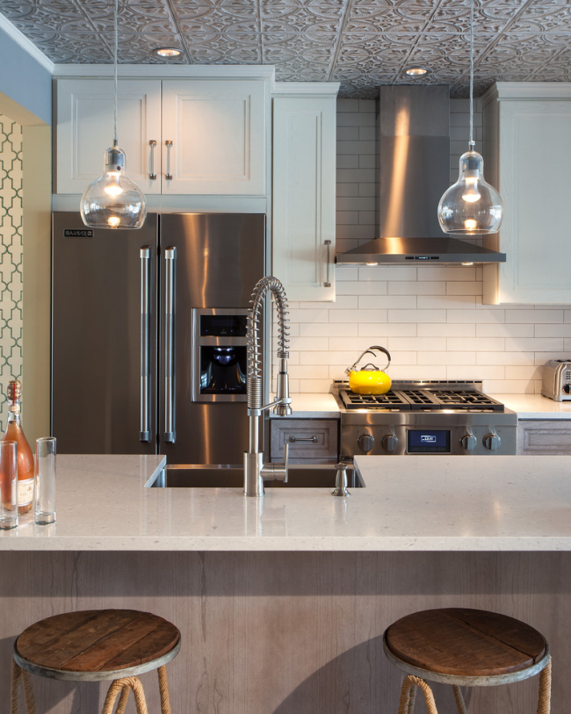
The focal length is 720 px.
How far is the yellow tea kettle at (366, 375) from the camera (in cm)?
382.6
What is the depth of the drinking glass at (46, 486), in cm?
170.0
